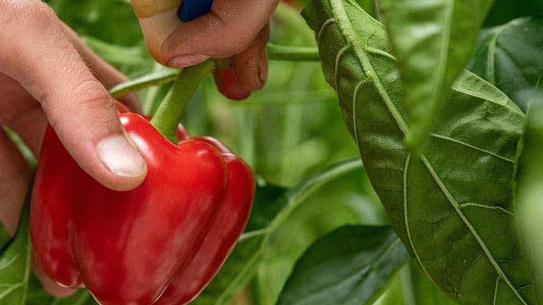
[request] I'd like to know which is nearer the camera: the spot at pixel x=420, y=35 or the red bell pepper at x=141, y=220.
[reply] spot at pixel x=420, y=35
[request] Is the green leaf at x=449, y=164 more than 300 millimetres from where the picture was taken? Return a boolean.
[reply] true
[request] What distance is the spot at pixel x=479, y=123 from the camera at? In millimetres, please.
[reply] 432
[request] The spot at pixel x=387, y=130 is how far from the camera? In millimetres, please.
[reply] 431
[request] What's the as-the-crow-flies distance from the red bell pepper at x=141, y=220 to the green leaf at x=449, y=164? In millimetres, please.
[reply] 113
[request] Range to the spot at pixel x=479, y=110? In millimetres, please.
[reply] 434
[request] what is distance between the spot at pixel x=420, y=35 and the spot at pixel x=387, y=130
In millimetres, please.
[reply] 82
[request] How much is the distance from the spot at pixel x=479, y=110 to the spot at pixel x=479, y=123? In millimetres, please.
[reply] 5
